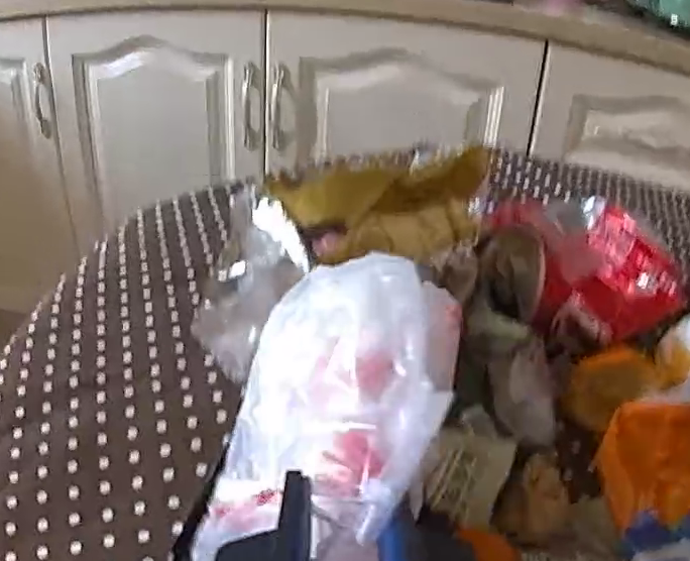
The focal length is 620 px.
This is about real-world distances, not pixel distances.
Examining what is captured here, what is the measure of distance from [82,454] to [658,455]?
0.21 m

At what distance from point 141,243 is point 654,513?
11.66 inches

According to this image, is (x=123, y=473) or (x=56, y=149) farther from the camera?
(x=56, y=149)

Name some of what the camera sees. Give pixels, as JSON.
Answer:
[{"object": "kitchen counter", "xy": [638, 25]}]

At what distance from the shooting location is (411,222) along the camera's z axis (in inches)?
10.16

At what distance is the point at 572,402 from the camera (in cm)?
23.1

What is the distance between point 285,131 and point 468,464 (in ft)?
2.73

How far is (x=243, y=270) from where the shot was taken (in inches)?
9.10

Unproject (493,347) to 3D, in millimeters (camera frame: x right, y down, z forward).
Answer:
(58, 26, 239)

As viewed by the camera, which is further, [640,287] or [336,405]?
[640,287]

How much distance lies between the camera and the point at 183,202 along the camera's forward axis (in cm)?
39.4

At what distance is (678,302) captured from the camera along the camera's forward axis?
27.5cm

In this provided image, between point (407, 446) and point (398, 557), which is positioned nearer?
point (398, 557)

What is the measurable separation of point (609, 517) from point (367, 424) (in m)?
0.12

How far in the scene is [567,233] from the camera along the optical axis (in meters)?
0.31

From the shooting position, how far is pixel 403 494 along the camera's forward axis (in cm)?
11.9

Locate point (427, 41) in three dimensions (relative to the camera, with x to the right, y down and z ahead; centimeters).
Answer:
(11.8, -34.4, 84.5)

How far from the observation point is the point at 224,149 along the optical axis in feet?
3.28
